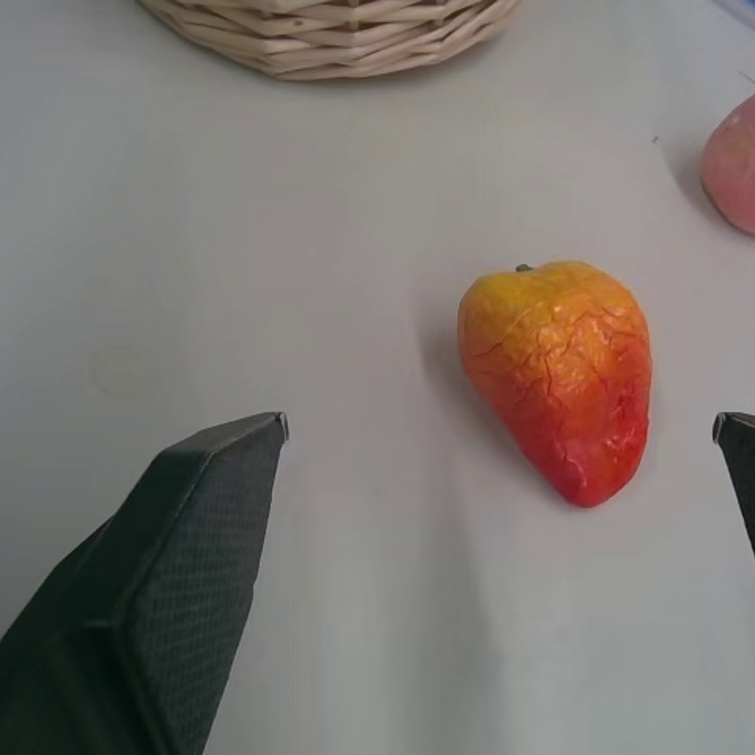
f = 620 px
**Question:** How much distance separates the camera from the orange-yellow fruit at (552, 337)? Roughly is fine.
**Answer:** 0.17 m

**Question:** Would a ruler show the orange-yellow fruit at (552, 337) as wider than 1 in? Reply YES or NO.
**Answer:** YES

